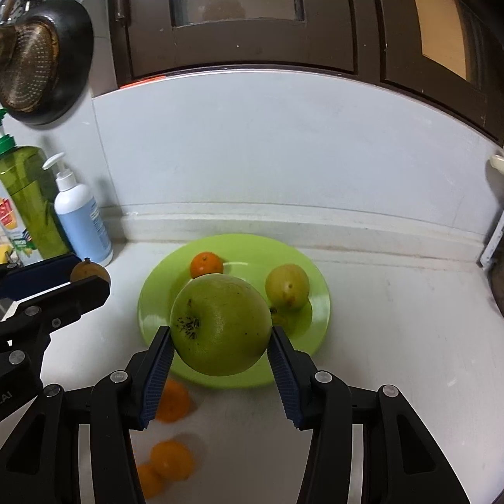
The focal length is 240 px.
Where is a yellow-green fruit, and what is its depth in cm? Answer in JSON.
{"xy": [287, 286], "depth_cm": 23.3}
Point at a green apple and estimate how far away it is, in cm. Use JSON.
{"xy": [220, 319], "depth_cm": 9.6}
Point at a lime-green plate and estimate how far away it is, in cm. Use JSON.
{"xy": [248, 256], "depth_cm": 32.4}
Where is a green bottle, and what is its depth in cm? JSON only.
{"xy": [22, 191], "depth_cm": 22.9}
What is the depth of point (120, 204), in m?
0.365
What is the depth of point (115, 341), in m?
0.252
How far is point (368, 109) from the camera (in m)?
0.204
